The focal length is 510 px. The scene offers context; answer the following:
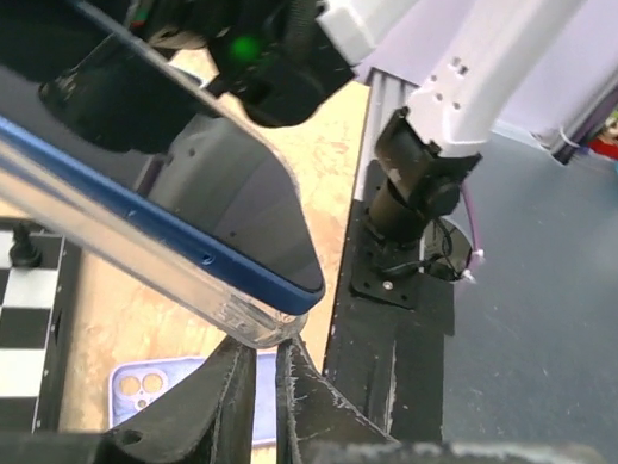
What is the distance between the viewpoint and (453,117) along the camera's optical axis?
16.57 inches

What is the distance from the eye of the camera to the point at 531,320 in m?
0.554

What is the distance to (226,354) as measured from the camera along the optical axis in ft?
0.375

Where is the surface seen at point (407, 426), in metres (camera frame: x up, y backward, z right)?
(-0.167, -0.435, 0.084)

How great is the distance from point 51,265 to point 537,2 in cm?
41.4

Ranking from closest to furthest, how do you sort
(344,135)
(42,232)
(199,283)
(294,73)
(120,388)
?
(199,283), (294,73), (120,388), (42,232), (344,135)

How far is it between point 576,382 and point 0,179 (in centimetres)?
56.4

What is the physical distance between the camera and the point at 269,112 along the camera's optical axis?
0.927ft

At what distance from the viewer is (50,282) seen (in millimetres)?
403

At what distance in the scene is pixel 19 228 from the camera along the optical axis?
393 mm

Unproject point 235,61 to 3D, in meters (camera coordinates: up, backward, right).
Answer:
(0.087, -0.265, -0.038)

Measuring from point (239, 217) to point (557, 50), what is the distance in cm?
70.7

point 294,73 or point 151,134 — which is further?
point 294,73

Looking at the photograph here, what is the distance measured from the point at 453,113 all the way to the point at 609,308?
35.2 cm

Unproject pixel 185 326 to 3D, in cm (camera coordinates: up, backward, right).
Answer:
(-8.2, -43.8, -10.8)

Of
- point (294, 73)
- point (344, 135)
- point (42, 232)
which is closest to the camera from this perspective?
point (294, 73)

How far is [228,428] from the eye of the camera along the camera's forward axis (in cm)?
7.7

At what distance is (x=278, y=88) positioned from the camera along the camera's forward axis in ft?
0.901

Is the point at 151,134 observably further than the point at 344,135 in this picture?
No

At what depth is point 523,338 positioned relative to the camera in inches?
21.05

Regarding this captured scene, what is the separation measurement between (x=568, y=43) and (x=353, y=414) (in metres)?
0.734

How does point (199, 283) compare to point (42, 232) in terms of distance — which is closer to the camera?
point (199, 283)
